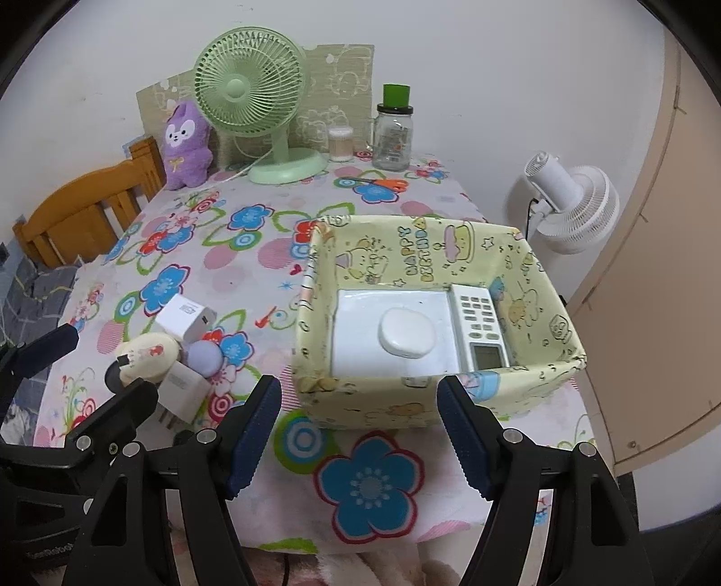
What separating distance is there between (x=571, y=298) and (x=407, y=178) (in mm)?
1138

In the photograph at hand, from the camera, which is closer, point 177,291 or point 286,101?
point 177,291

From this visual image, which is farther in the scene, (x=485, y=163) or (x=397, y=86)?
(x=485, y=163)

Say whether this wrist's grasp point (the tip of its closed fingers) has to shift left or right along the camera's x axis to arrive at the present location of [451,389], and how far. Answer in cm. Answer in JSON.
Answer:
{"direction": "right", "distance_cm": 3.5}

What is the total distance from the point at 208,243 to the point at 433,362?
352mm

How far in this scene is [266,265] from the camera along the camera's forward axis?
1.101 ft

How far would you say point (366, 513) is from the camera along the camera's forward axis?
6.63 inches

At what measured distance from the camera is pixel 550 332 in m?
0.177

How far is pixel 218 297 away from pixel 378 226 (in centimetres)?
20.4

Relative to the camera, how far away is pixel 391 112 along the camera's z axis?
0.426 metres

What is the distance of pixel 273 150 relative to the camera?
1.601 ft

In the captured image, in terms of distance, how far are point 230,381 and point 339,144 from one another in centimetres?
52.2

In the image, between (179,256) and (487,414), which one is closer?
(487,414)

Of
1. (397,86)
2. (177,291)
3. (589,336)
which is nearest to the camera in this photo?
(177,291)

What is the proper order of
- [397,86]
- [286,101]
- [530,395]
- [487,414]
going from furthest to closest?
[397,86], [286,101], [530,395], [487,414]

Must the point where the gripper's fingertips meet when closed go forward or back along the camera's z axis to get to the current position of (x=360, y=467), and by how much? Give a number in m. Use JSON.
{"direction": "forward", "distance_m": 0.063}

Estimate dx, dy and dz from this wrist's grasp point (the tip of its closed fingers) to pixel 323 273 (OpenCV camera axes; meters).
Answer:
(-0.028, -0.064, 0.089)

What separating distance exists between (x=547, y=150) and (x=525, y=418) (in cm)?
79.6

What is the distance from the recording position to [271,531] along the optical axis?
0.154 meters

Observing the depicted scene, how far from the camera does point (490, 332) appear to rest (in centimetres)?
24.0

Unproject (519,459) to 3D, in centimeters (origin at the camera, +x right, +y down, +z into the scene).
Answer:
(4.6, 4.2, 6.0)

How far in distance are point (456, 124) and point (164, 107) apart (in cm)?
74.2

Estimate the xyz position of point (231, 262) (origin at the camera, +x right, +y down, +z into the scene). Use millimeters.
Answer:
(-168, -62, 340)

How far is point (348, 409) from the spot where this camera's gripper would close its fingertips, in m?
0.027

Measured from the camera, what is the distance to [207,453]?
0.064 metres

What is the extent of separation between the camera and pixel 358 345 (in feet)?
0.838

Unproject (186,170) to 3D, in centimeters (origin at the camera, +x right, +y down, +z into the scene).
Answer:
(-38.4, -30.8, 47.7)
